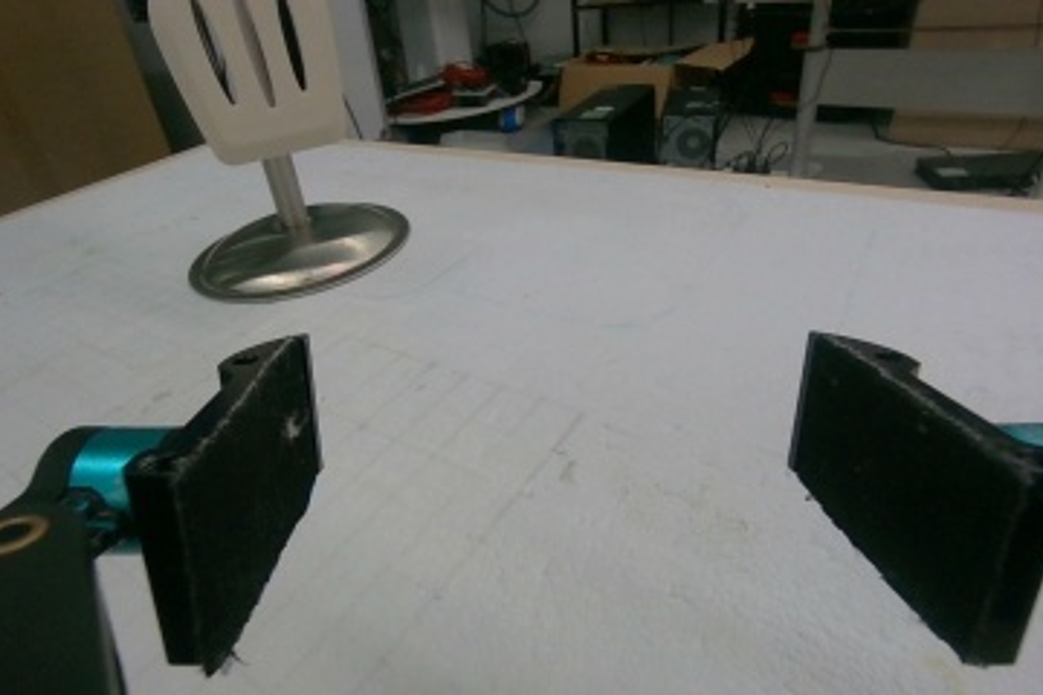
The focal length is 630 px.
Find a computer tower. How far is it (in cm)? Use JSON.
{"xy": [690, 105], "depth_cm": 173.2}
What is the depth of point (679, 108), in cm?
173.2
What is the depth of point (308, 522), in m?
0.22
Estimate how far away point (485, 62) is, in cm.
337.0
